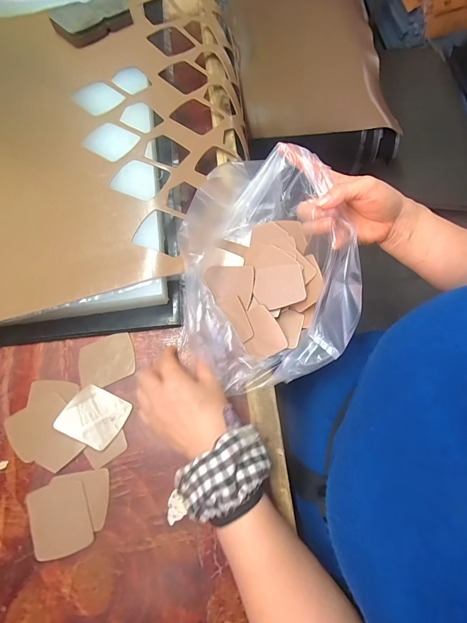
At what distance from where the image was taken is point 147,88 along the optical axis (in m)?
0.471

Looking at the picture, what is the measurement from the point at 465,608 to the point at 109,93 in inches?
25.39

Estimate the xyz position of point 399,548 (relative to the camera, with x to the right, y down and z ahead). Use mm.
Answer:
(86, 121, 169)

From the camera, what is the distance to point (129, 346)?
408 mm

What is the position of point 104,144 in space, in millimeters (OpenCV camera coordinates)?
(-186, -244, 435)

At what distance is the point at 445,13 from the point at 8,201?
2263 millimetres

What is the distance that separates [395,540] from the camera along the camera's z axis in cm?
17.1

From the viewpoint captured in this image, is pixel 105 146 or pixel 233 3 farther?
pixel 233 3

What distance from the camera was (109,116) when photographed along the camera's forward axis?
456mm

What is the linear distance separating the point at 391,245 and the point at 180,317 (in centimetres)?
27.2

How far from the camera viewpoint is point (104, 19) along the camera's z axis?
1.574ft

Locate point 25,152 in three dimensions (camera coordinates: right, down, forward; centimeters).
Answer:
(-29.8, -23.1, 43.8)

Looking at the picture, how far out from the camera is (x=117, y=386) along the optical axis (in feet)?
1.284

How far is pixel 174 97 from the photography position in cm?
47.3

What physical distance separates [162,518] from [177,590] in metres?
0.066

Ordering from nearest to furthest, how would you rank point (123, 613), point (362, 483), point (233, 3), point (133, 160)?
point (362, 483) < point (123, 613) < point (133, 160) < point (233, 3)

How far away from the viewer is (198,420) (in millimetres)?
314

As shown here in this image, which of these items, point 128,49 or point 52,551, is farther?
point 128,49

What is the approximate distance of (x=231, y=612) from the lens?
0.334 m

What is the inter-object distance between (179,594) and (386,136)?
130.5 centimetres

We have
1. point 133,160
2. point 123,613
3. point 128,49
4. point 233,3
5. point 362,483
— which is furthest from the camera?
point 233,3

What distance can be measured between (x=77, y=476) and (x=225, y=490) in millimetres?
193
